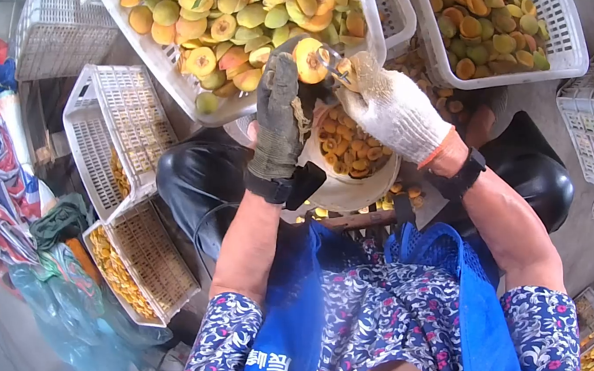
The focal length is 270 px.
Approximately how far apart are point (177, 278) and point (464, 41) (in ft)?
4.247

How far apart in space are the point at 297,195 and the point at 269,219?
0.052m

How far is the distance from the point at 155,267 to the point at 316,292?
969 millimetres

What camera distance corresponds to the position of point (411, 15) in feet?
1.116

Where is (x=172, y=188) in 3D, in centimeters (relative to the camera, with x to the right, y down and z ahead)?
(-19.8, 0.8, 39.7)

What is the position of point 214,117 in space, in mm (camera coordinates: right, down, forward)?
(-152, -121, 462)

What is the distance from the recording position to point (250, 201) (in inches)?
12.70

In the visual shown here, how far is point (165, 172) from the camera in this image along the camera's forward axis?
0.398 metres

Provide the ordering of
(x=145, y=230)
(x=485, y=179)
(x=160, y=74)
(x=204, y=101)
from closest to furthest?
(x=485, y=179)
(x=160, y=74)
(x=204, y=101)
(x=145, y=230)

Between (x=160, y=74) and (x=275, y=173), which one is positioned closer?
(x=275, y=173)

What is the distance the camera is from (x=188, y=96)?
0.431 m

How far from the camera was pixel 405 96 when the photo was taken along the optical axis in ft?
0.787

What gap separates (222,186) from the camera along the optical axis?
16.45 inches

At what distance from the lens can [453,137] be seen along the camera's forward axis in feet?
0.813

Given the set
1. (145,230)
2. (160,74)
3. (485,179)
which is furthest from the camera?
(145,230)

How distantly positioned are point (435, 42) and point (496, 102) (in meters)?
0.344

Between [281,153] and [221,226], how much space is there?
0.184 metres

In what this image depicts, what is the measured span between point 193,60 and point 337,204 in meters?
0.424

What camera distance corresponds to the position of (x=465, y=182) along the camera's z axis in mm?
235

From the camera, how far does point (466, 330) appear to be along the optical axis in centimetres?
15.1

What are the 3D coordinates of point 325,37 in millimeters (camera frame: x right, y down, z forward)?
(45, -251, 406)

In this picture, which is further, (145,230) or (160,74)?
(145,230)
